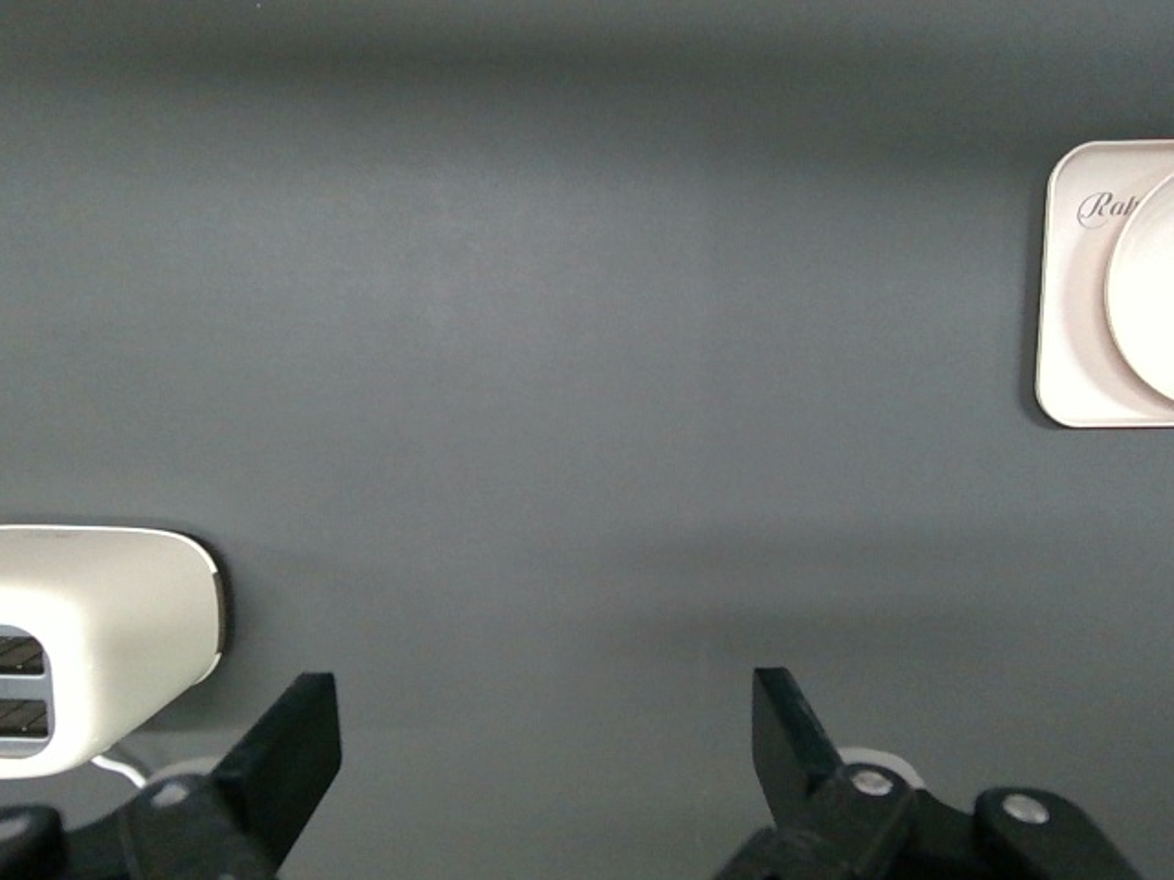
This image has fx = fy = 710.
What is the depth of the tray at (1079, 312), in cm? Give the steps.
True span ≈ 22.3 cm
Opposite edges: (1104, 142), (1104, 428)
Apparent span = 428 - 142 = 286 px
Distance from the camera = focal length · true span / apparent span = 710 · 22.3 / 286 = 55.4 cm
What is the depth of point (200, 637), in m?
0.565
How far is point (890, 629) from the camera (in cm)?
59.9
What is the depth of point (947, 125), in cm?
55.0
